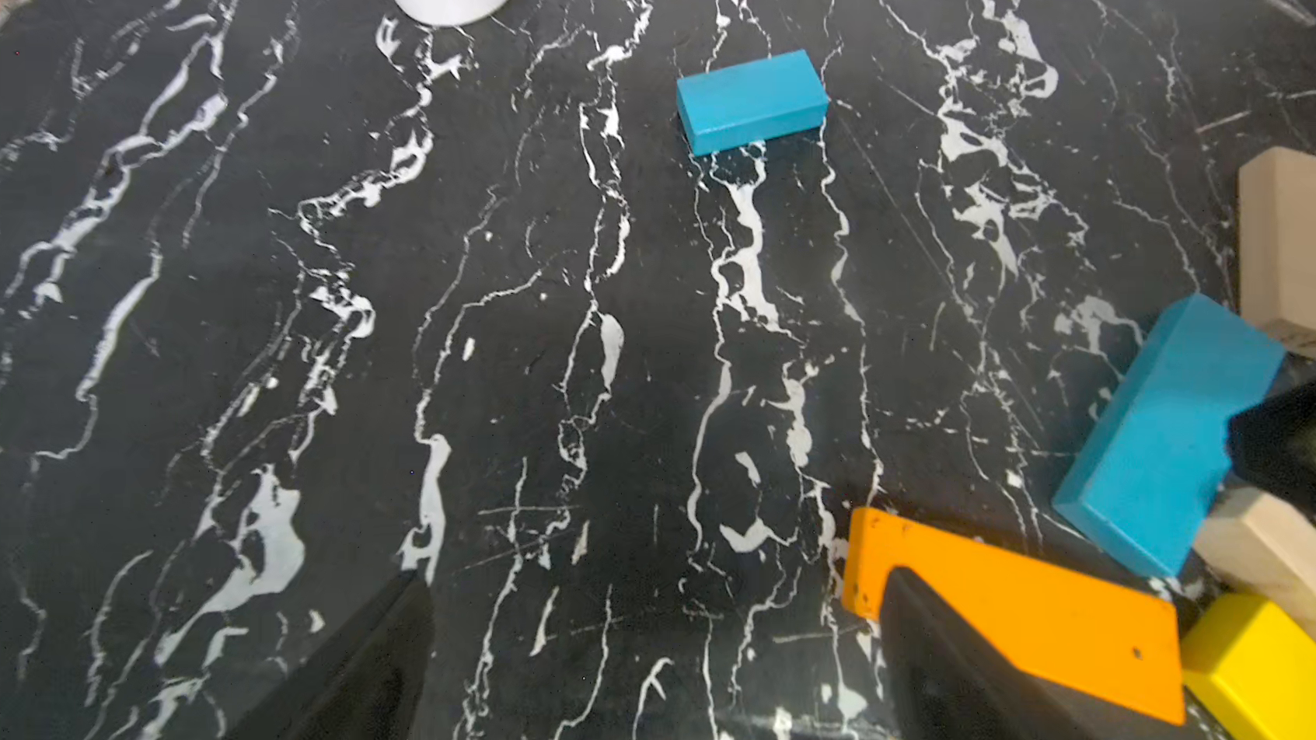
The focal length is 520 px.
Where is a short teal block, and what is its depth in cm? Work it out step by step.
Position in the image: (1136, 496)
Opposite edges: (1107, 552), (1240, 318)
Size in the image = √((1240 − 1107)² + (552 − 318)²) = 269 px
True size ≈ 8.4 cm
Distance from the camera = focal length × true size / size in the image = 520 × 8.4 / 269 = 16.2 cm
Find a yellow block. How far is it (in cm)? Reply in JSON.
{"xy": [1260, 703], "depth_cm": 13.4}
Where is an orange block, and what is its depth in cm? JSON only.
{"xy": [1084, 632], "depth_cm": 14.2}
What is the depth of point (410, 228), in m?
0.22
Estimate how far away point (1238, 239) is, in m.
0.20
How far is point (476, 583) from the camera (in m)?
0.17
